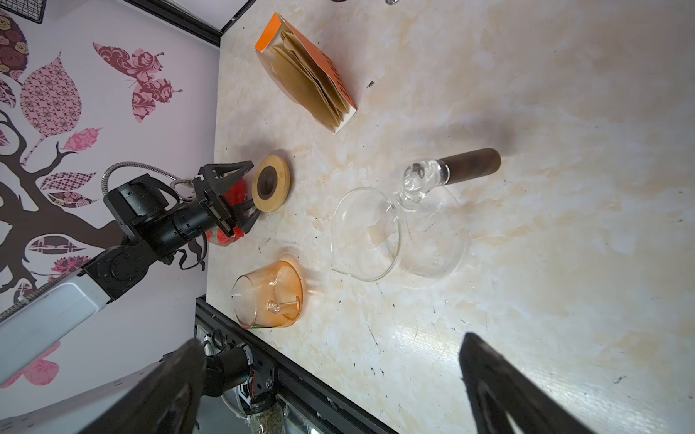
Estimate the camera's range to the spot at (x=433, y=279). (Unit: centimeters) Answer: The picture puts the spot at (x=433, y=279) at a depth of 29.9 cm.
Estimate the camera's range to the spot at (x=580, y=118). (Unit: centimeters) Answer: The picture puts the spot at (x=580, y=118) at a depth of 22.1 cm.
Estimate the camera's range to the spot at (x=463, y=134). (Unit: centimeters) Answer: The picture puts the spot at (x=463, y=134) at a depth of 27.9 cm.
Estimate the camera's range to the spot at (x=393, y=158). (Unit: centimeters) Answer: The picture puts the spot at (x=393, y=158) at a depth of 33.3 cm.
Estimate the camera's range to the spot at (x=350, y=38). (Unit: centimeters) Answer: The picture puts the spot at (x=350, y=38) at a depth of 38.3 cm.
